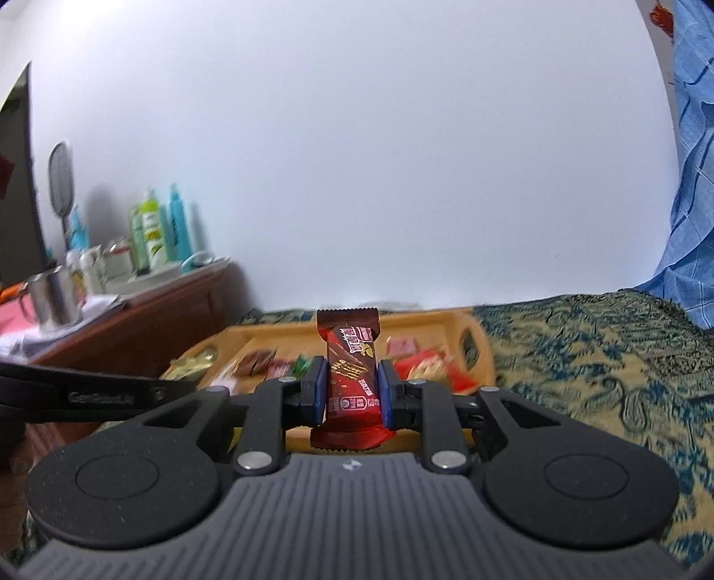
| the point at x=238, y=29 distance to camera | 0.576 m |
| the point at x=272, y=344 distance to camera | 0.471 m |
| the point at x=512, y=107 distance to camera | 0.496 m |
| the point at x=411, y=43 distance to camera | 0.506 m |
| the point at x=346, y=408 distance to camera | 0.121 m |
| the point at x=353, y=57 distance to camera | 0.544 m |
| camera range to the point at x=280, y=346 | 0.461 m |
